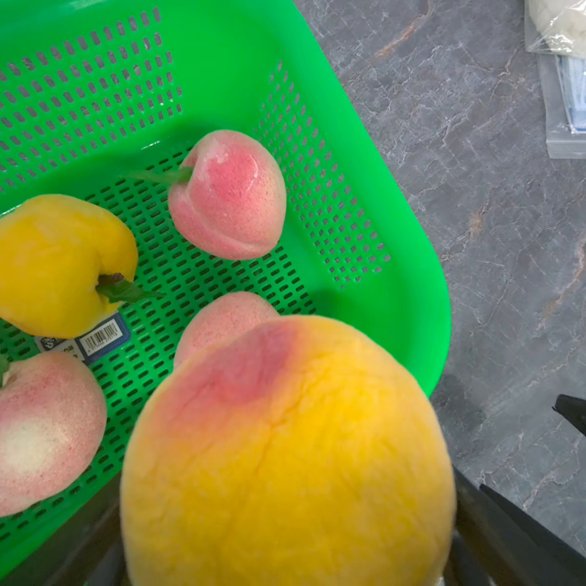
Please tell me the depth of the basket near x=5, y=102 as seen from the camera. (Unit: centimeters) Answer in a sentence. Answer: The camera is separated from the basket near x=5, y=102 by 17.7 centimeters.
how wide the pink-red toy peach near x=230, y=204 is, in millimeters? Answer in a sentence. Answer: The pink-red toy peach near x=230, y=204 has a width of 59 millimeters.
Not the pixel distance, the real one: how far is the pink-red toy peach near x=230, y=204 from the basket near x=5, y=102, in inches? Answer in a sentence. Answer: The segment joining the pink-red toy peach near x=230, y=204 and the basket near x=5, y=102 has a length of 5.2 inches.
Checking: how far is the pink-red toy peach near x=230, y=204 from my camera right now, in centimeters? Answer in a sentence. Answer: The camera is separated from the pink-red toy peach near x=230, y=204 by 18.5 centimeters.
